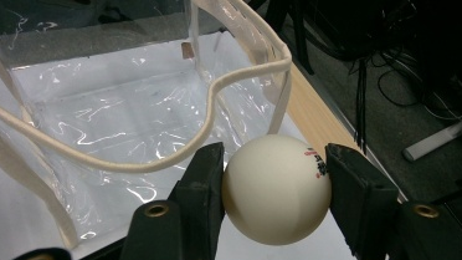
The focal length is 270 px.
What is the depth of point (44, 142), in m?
0.129
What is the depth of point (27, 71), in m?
0.368
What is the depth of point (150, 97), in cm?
39.8
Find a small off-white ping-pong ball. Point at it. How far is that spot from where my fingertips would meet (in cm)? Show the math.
Where the fingertips would meet: at (274, 169), depth ≈ 11.2 cm
Small off-white ping-pong ball: at (276, 181), depth ≈ 8.8 cm
Ahead = object depth - fingertip depth = 8.8 - 11.2 = -2.4 cm
Right of the fingertips ≈ -0.1 cm
Down from the fingertips ≈ 0.2 cm
Distance = sqrt(ahead^2 + right^2 + down^2) = sqrt((-2.4)^2 + (-0.1)^2 + 0.2^2) = 2.4 cm
